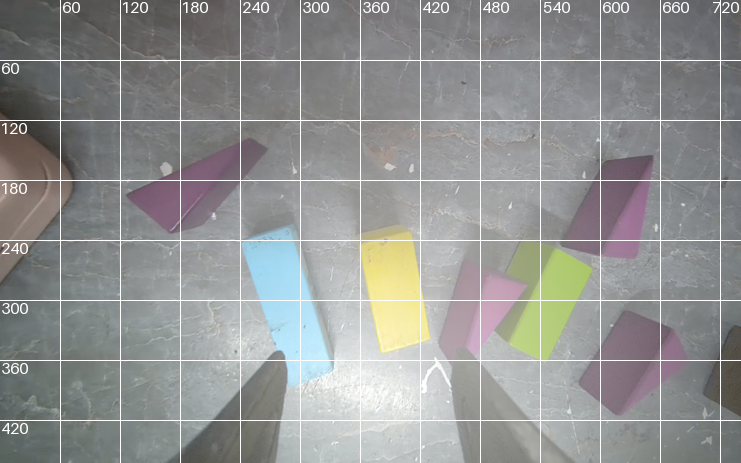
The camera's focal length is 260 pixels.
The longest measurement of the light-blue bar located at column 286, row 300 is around 8.6 centimeters.
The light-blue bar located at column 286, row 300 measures 2.9 centimeters across.
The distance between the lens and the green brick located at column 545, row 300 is 15.1 centimeters.
